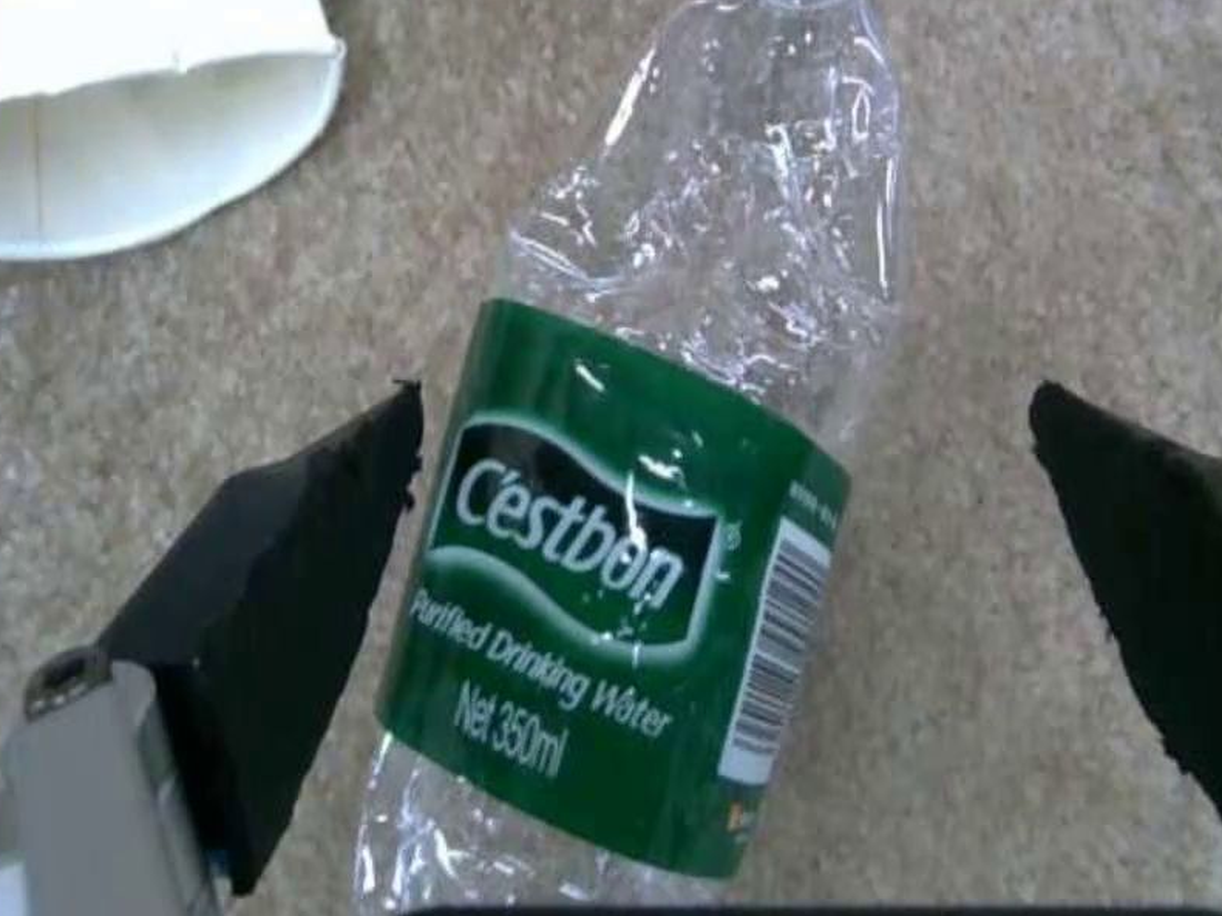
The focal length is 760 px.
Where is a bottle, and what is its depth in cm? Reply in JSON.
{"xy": [600, 445], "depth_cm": 11.7}
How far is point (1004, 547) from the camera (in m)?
0.156
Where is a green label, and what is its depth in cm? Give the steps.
Location: (600, 654)
Endpoints: (423, 539), (809, 646)
Size in the image = sqrt((809 - 423)^2 + (646 - 539)^2) = 401 px
True size ≈ 6.6 cm
Depth = focal length * true size / size in the image = 760 * 6.6 / 401 = 12.5 cm
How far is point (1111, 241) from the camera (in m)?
0.158
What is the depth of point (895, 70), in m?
0.162
